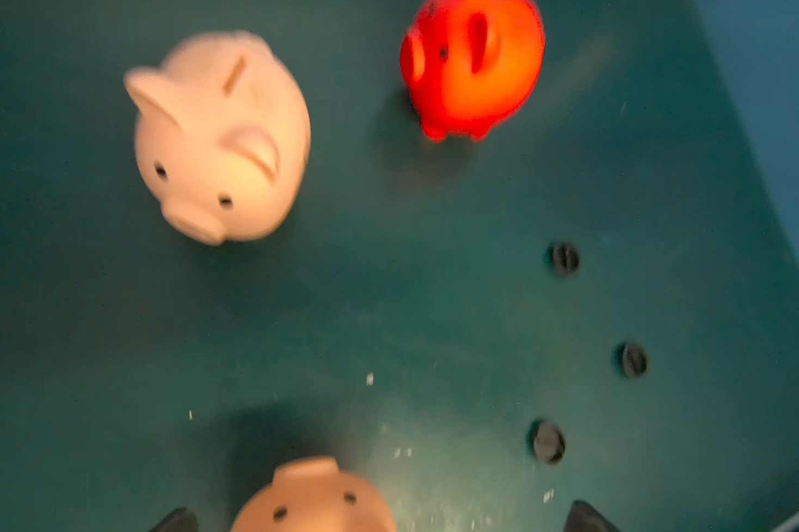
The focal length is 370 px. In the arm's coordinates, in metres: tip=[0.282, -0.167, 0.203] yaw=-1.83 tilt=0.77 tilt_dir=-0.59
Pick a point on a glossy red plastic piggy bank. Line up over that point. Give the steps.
Glossy red plastic piggy bank: at (473, 45)
Going straight down, the gripper lands at: (300, 428)
Error right in the image ~ 0.103 m
Error up in the image ~ 0.257 m
Image right, in the arm's axes = (cos(yaw), sin(yaw)) = (cos(-1.83), sin(-1.83)) = (-0.256, -0.967)
Image up, in the arm's axes = (-sin(yaw), cos(yaw)) = (0.967, -0.256)
Move = error right * image right + error up * image up = 0.103 * (-0.256, -0.967) + 0.257 * (0.967, -0.256) = (0.222, -0.165) m
New position = tip + move = (0.282, -0.167) + (0.222, -0.165) = (0.504, -0.332) m
Distance to move = sqrt(0.222**2 + (-0.165)**2) = 0.277 m
Lined up to begin with (within 0.02 m)? 0.277 >= 0.02, so no
